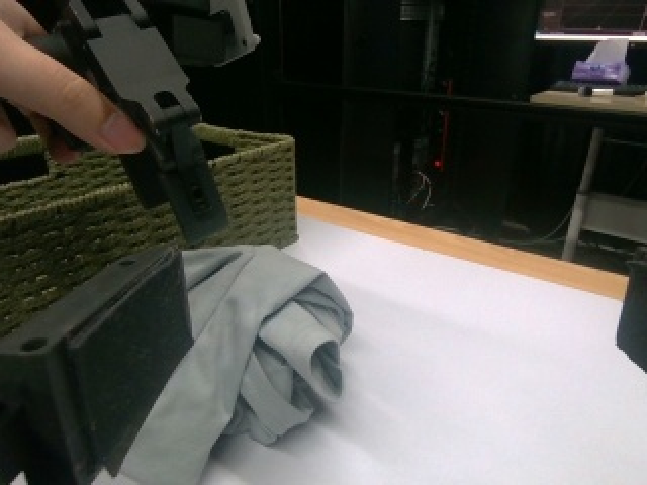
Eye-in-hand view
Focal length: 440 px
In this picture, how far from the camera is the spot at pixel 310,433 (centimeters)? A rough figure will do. Approx. 28 centimeters.
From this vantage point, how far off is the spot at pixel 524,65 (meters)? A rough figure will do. Approx. 1.40 meters.
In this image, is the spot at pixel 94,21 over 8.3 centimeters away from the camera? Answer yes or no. Yes.
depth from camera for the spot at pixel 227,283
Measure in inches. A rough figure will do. Approx. 11 inches.
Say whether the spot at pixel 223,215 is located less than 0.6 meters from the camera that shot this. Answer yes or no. Yes.
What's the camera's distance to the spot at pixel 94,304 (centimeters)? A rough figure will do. Approx. 7 centimeters.
